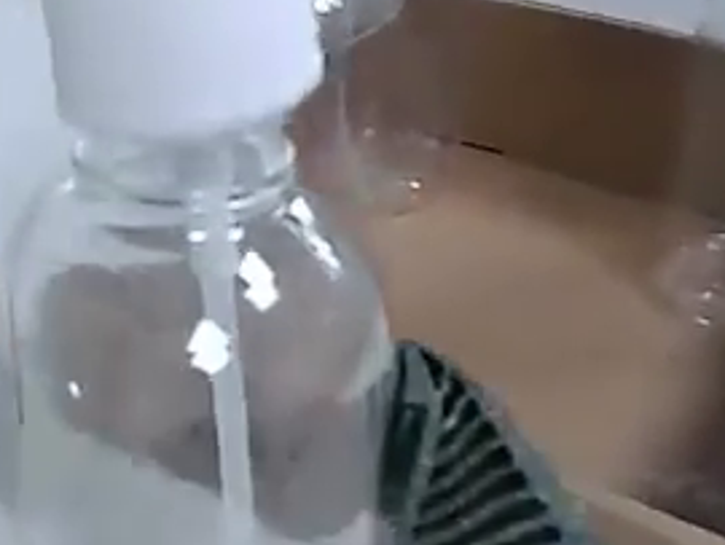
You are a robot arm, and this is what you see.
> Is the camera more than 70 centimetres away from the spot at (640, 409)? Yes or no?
no
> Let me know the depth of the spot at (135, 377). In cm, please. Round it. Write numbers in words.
eleven centimetres
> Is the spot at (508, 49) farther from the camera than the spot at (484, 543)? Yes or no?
yes
